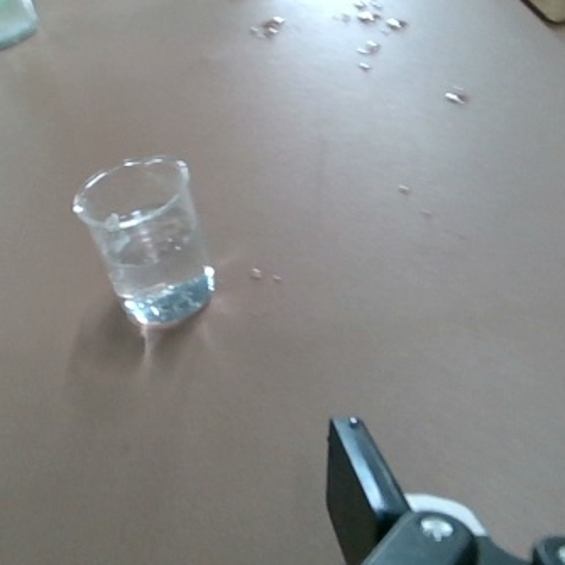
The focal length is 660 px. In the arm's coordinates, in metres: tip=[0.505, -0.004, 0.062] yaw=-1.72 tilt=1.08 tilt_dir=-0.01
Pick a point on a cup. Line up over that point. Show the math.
Cup: at (175, 261)
Going straight down, the gripper lands at: (205, 555)
Error right in the picture: about -0.002 m
Error up in the picture: about 0.105 m
Picture right, in the arm's axes = (cos(yaw), sin(yaw)) = (cos(-1.72), sin(-1.72)) = (-0.149, -0.989)
Picture up, in the arm's axes = (-sin(yaw), cos(yaw)) = (0.989, -0.149)
Move = error right * picture right + error up * picture up = -0.002 * (-0.149, -0.989) + 0.105 * (0.989, -0.149) = (0.104, -0.014) m
New position = tip + move = (0.505, -0.004) + (0.104, -0.014) = (0.609, -0.018) m
Length of the move = sqrt(0.104^2 + (-0.014)^2) = 0.105 m
Already lined up (within 0.02 m)? 0.105 >= 0.02, so no
